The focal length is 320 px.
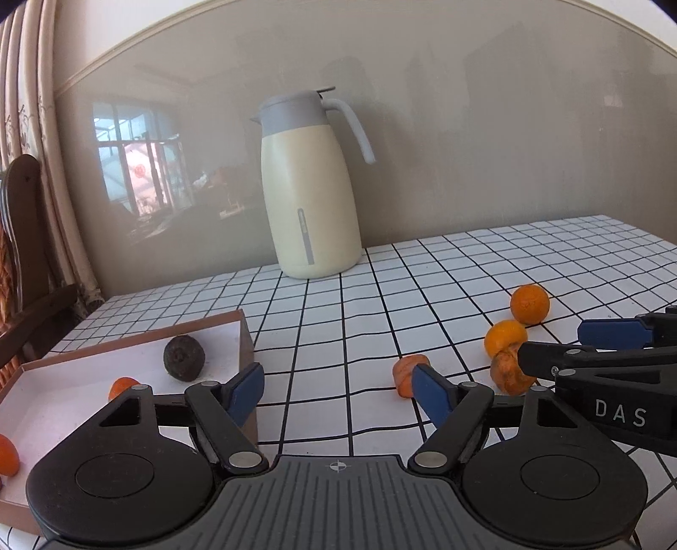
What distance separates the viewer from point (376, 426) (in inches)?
7.75

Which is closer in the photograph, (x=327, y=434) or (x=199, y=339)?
(x=327, y=434)

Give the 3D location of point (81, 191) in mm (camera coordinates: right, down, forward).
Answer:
(-592, -232, 523)

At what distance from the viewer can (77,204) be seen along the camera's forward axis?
0.533 m

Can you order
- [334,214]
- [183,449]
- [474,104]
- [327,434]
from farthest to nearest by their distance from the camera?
[474,104] → [334,214] → [327,434] → [183,449]

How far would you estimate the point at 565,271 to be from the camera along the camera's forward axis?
0.335 meters

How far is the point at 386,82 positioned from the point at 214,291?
467 millimetres

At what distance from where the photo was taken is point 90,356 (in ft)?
0.869

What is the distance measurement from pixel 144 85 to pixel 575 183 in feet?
3.051

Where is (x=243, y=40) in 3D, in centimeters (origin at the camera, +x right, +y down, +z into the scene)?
(-17.4, -46.4, 42.6)

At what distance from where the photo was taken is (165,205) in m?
0.548

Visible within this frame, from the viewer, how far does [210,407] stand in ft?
0.267

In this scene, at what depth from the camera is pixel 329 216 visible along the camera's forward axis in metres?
0.427

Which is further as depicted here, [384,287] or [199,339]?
[384,287]

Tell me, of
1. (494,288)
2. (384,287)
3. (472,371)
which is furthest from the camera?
(384,287)

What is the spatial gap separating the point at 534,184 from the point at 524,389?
1.715 ft

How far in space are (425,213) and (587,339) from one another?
447 millimetres

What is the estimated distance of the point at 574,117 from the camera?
0.459 meters

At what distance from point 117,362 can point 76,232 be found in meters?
0.496

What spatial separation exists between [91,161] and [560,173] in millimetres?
1019

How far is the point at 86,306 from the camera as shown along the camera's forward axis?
1.892ft

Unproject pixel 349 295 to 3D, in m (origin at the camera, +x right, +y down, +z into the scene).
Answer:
(0.014, 0.004, 0.390)
